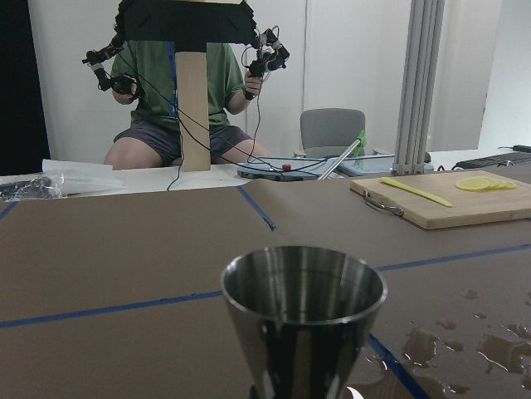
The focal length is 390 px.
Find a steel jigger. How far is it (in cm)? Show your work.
Position in the image: (294, 345)
Edge pixels: (233, 322), (372, 322)
Span in pixels = 372 − 233 = 139 px
True span ≈ 6.3 cm
Distance from the camera = focal length × true span ÷ span in pixels = 390 × 6.3 ÷ 139 = 17.7 cm
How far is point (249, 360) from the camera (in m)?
0.18
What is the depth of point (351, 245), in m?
0.51
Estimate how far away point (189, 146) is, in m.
1.33
